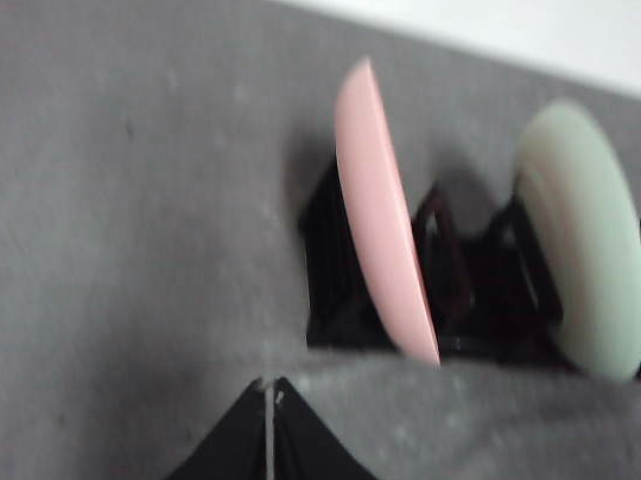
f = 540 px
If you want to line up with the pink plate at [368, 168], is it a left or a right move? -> right
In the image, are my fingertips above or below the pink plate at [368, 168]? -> below
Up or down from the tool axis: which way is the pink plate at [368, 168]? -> up
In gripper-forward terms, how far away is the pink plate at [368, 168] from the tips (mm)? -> 180
